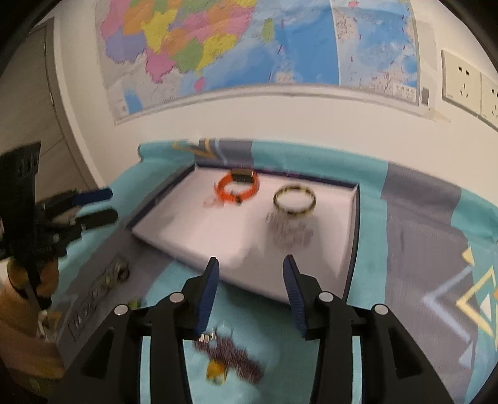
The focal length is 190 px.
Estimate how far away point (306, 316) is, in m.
0.067
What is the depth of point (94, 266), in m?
0.231
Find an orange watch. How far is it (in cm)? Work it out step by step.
Location: (236, 176)
Opposite edges: (222, 200), (255, 171)
Size in pixels = sqrt((255 - 222)**2 + (200 - 171)**2) = 44 px
Actual size ~ 7.1 cm
Distance = focal length * actual size / size in pixels = 190 * 7.1 / 44 = 30.7 cm
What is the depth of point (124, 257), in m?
0.241
